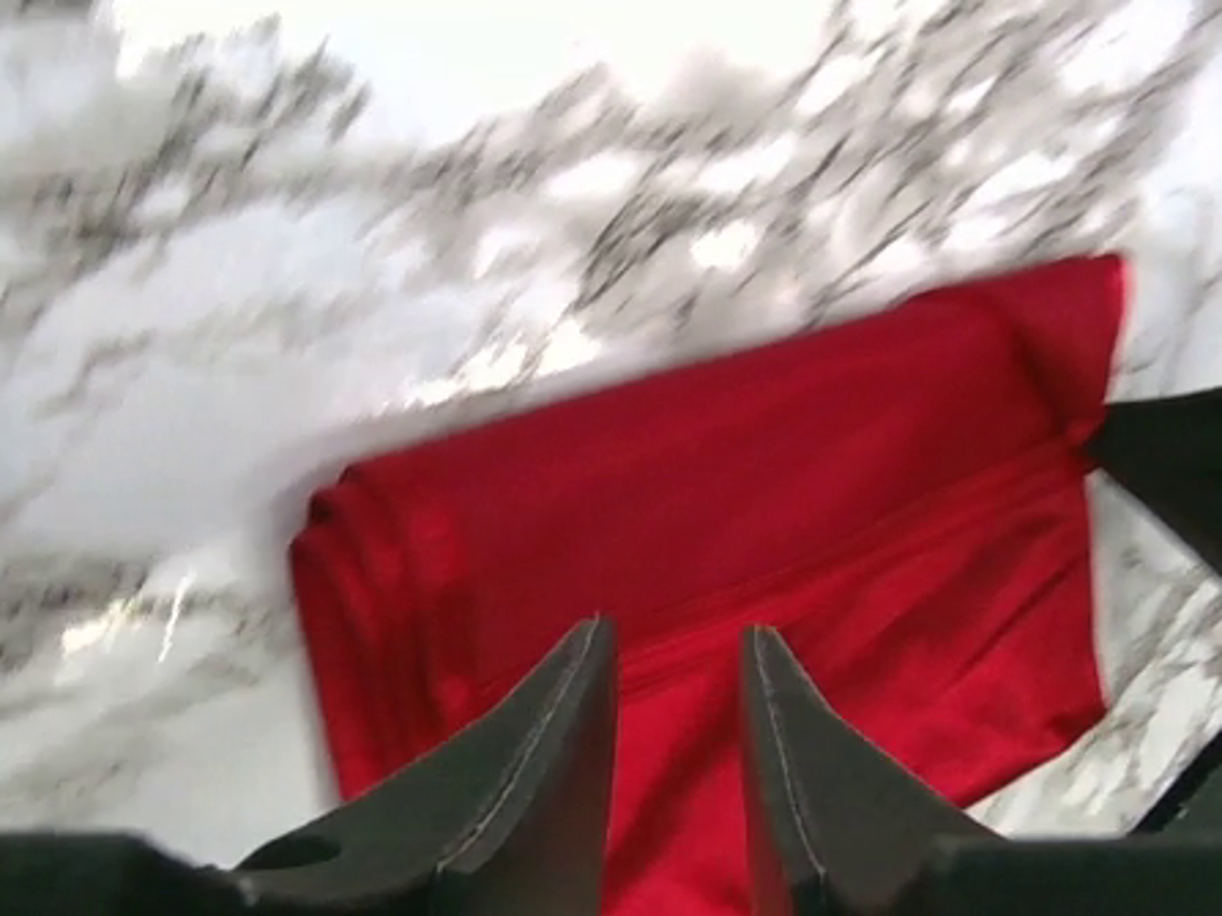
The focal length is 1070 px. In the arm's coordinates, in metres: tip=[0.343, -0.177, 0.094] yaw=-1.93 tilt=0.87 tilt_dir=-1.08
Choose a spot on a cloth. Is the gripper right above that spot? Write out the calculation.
Cloth: at (865, 488)
Going straight down, the gripper lands at: (461, 541)
Offset right in the picture ≈ 0.112 m
Offset up in the picture ≈ -0.007 m (as if seen from straight overhead; perspective puts the point's pixel above the landing spot)
Picture right, in the arm's axes = (cos(yaw), sin(yaw)) = (cos(-1.93), sin(-1.93)) = (-0.352, -0.936)
Picture up, in the arm's axes = (-sin(yaw), cos(yaw)) = (0.936, -0.352)
Move = offset right × picture right + offset up × picture up = 0.112 × (-0.352, -0.936) + (-0.007) × (0.936, -0.352) = (-0.046, -0.102) m
Goal = tip + move = (0.343, -0.177) + (-0.046, -0.102) = (0.297, -0.279) m
Length of the move = √((-0.046)² + (-0.102)²) = 0.112 m
Lined up (within 0.02 m)? 0.112 ≥ 0.02, so no
